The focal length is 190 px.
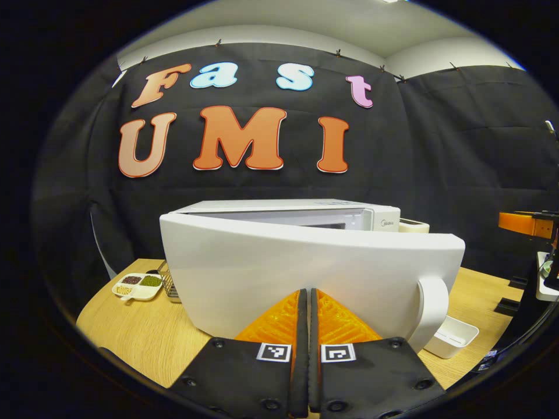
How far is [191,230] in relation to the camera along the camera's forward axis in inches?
7.54

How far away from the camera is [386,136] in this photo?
87.6cm

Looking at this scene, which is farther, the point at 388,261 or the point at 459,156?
the point at 459,156

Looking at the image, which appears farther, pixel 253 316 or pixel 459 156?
pixel 459 156

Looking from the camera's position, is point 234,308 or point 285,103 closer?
point 234,308

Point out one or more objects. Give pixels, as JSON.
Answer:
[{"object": "white tray", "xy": [452, 337]}, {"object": "wire basket", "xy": [168, 284]}]

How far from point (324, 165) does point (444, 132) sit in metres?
0.725

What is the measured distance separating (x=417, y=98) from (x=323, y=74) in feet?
1.900

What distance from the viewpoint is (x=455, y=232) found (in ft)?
2.021

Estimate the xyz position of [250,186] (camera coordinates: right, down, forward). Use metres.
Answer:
(-0.125, -0.109, 0.769)

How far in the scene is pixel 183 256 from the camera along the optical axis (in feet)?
0.677

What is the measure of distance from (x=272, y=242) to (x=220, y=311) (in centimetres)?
15.2

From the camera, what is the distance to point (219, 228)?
0.177m

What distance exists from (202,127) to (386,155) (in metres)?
0.959

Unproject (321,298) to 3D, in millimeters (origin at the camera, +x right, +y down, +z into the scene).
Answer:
(31, 81, 131)

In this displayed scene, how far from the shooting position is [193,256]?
19.8cm

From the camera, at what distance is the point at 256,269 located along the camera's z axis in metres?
0.169

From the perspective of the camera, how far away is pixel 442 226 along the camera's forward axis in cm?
63.2
